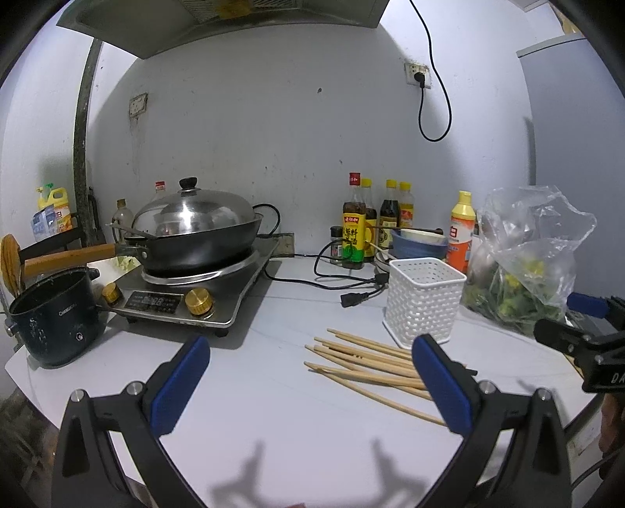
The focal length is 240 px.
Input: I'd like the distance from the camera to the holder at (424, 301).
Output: Around 0.301 meters.
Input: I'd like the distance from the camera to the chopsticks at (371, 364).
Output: Around 0.306 meters.
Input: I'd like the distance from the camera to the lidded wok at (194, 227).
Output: Around 0.390 meters.
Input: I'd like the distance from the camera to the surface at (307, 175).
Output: Around 0.694 meters.
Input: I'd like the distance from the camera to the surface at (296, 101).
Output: Around 0.609 meters.
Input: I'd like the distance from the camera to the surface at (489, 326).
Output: Around 0.361 meters.
